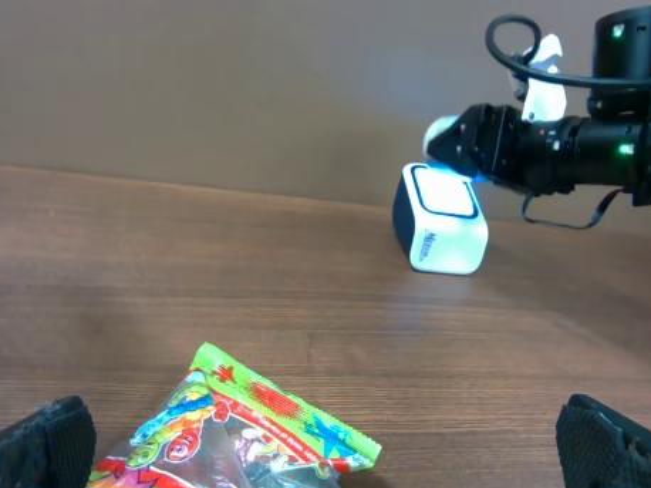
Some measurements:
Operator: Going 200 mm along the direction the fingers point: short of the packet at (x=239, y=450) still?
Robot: no
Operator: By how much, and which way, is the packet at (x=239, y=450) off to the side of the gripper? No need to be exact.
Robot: left by 0.05 m
